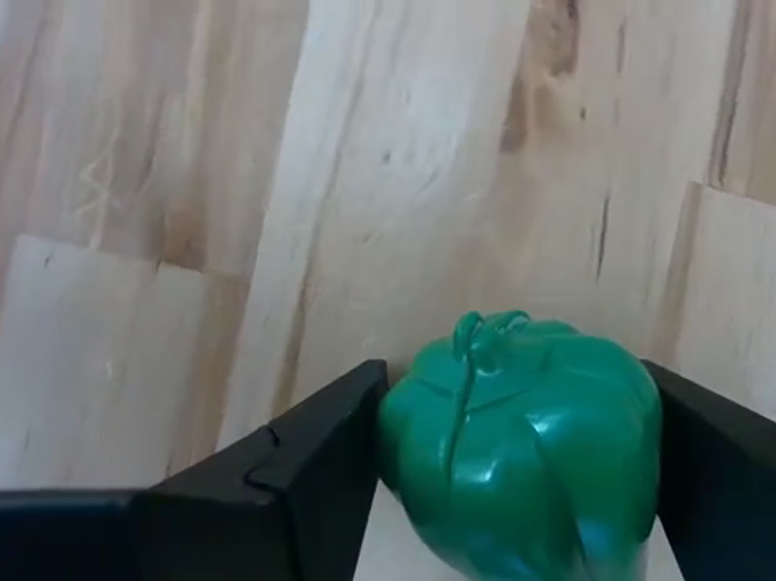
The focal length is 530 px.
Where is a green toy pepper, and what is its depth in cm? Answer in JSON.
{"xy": [517, 437], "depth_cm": 7.3}
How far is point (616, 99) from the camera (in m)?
0.099
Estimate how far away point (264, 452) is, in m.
0.066
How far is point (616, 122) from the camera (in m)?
0.099
